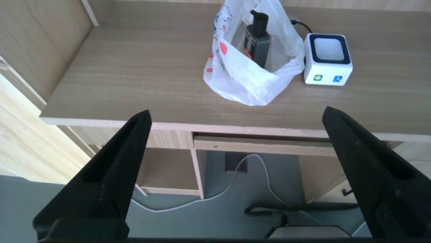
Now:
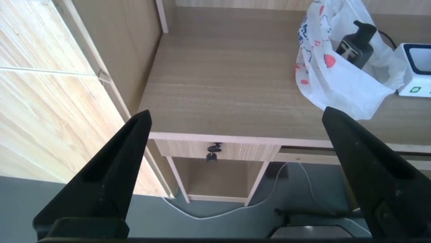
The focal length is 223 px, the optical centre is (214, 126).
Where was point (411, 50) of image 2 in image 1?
[316, 40]
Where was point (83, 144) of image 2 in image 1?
[15, 134]
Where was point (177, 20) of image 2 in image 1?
[112, 14]
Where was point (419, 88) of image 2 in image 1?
[321, 76]
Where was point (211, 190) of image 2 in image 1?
[166, 182]
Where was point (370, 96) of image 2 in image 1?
[257, 81]
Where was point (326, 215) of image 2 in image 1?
[281, 208]
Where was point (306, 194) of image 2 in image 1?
[263, 187]
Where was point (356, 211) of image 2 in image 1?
[311, 203]
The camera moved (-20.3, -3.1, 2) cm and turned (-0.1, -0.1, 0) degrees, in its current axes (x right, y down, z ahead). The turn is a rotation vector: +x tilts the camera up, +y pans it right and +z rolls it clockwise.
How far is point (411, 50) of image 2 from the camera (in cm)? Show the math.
In image 1: (316, 40)
Lens distortion: small
Without the rotation = (316, 40) rotated by (0.1, 0.1, 0) degrees = (317, 39)
Shift in x = 317 - 411 = -94 px
Pixels from centre = 317 - 214 = 103 px
Depth = (focal length * move right - pixels from centre * move ahead) / shift = (223 * (-20.3) - 103 * 2) / (-94) = (-4526.9 - 206) / (-94) = -4732.9 / (-94) = 50.3 cm
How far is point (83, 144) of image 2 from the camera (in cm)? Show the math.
In image 1: (15, 134)
Lens distortion: small
Without the rotation = (15, 134) rotated by (0.1, 0.1, 0) degrees = (16, 134)
Shift in x = 16 - 83 = -67 px
Pixels from centre = 16 - 214 = -198 px
Depth = (focal length * move right - pixels from centre * move ahead) / shift = (223 * (-20.3) - (-198) * 2) / (-67) = (-4526.9 - (-396)) / (-67) = -4130.9 / (-67) = 61.7 cm
